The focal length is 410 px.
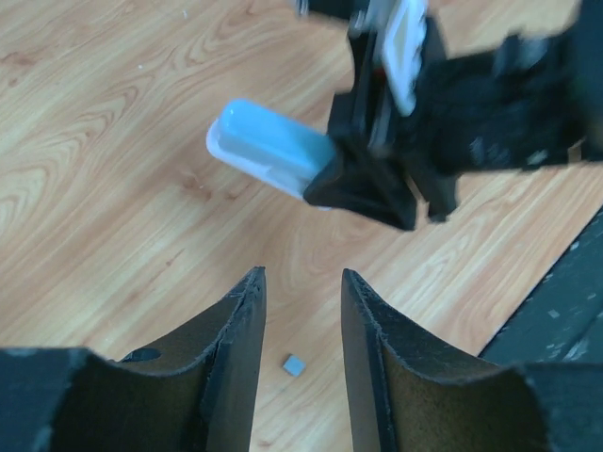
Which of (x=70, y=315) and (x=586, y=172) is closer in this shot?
(x=70, y=315)

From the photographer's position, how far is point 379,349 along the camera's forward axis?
8.0 cm

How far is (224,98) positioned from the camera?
1.197 feet

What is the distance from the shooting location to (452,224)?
0.381 meters

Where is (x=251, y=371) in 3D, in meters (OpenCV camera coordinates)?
(-0.014, 0.040, 0.111)

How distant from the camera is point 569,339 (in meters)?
0.379

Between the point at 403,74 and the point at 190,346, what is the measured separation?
0.134 meters

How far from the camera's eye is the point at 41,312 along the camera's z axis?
32.0 centimetres

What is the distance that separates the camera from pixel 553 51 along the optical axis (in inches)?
6.10

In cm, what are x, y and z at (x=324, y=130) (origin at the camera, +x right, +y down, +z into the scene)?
(2.1, -8.7, 37.4)

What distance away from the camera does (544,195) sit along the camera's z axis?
40.0 centimetres

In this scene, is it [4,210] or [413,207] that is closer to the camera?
[413,207]

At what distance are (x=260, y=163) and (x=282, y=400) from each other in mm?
202

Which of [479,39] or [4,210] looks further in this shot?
[479,39]

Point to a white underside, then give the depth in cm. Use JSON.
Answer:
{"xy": [262, 152], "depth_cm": 25.1}

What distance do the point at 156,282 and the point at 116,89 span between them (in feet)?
0.555

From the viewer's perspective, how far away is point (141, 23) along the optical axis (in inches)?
14.28

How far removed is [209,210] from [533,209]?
31.0cm
